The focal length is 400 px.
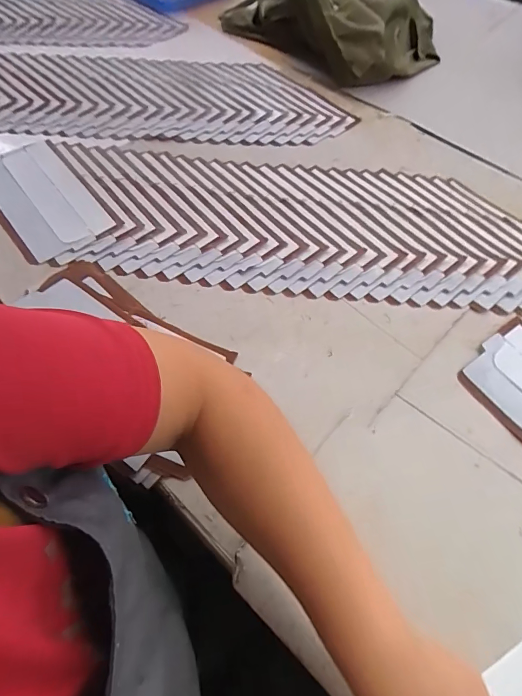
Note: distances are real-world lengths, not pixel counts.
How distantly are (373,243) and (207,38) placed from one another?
0.63 meters

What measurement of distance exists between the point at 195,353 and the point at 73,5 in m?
1.04

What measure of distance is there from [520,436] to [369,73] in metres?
0.65

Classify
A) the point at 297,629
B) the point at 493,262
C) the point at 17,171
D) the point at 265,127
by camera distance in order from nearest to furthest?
1. the point at 297,629
2. the point at 493,262
3. the point at 17,171
4. the point at 265,127

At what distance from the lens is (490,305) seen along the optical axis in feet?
1.66

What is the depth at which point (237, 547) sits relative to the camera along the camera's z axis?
1.158ft

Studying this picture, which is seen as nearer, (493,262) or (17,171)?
(493,262)

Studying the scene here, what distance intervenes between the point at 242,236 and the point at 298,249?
78 millimetres

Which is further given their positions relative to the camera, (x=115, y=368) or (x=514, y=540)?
(x=514, y=540)

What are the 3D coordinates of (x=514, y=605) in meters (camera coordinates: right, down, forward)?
(0.213, 0.217, 0.351)

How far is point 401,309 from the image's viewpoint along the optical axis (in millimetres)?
502

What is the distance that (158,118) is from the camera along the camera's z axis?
66.4 centimetres

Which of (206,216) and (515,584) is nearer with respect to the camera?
(515,584)

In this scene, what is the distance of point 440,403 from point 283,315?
0.652 feet

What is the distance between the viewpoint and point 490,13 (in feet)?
2.80

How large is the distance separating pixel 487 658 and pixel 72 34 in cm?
113.1

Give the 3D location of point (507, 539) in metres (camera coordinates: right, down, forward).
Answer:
(0.224, 0.173, 0.376)

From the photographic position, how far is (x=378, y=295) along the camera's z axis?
20.05 inches

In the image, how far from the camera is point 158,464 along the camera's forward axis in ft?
1.25

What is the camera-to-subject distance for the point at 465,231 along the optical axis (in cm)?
55.9

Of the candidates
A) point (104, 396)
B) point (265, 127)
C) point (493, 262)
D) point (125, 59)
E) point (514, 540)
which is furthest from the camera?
point (125, 59)

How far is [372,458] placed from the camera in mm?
405

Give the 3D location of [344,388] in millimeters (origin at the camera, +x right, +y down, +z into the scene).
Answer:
(91, 44, 443)
